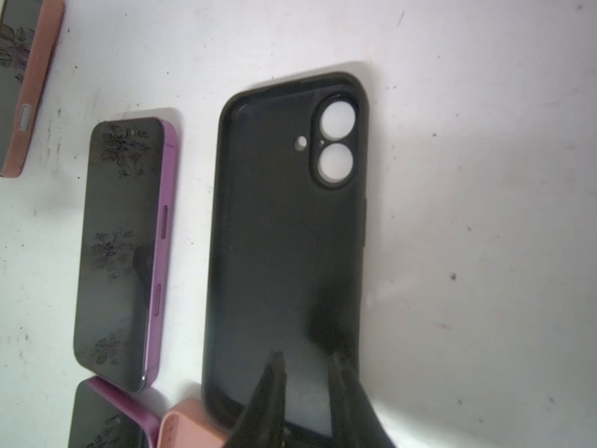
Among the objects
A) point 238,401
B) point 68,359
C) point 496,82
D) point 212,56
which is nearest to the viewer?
point 238,401

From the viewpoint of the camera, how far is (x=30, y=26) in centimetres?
20.5

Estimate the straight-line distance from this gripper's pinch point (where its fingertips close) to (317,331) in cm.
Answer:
1.6

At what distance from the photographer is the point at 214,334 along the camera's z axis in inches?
5.04

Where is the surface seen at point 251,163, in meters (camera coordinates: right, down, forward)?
(-0.023, -0.028, 0.124)

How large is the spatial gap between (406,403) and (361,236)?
0.063 metres

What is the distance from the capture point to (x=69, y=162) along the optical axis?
19.5 centimetres

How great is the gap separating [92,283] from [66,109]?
5.29 inches

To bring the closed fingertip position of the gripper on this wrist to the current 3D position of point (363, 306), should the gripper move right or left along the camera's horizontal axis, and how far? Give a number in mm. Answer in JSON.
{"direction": "right", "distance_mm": 26}

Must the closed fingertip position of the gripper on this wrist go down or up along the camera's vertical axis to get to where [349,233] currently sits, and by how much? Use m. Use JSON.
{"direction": "up", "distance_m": 0.046}

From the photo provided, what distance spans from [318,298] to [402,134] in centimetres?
7.3

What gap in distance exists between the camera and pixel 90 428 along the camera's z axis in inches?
6.07

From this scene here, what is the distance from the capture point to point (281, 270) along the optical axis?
11.6 cm

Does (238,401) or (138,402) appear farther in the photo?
(138,402)

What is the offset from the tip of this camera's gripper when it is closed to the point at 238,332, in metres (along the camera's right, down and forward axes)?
(-0.030, -0.001, 0.028)

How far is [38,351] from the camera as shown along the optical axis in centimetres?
19.8

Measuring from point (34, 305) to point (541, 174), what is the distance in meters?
0.323

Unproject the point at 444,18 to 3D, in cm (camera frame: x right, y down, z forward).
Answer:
(5.9, -7.7, 9.8)

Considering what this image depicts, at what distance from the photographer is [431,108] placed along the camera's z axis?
0.099 meters

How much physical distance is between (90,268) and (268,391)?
155 millimetres

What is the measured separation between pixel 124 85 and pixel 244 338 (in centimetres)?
17.7

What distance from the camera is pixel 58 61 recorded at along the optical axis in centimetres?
20.8

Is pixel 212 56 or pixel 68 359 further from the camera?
pixel 68 359

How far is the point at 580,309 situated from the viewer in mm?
79

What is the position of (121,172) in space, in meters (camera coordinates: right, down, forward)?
(-0.108, -0.029, 0.156)

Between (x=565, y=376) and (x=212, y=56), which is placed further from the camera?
(x=212, y=56)

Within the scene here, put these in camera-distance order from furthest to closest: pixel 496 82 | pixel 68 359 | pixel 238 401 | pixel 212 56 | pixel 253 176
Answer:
pixel 68 359 > pixel 212 56 > pixel 253 176 > pixel 496 82 > pixel 238 401
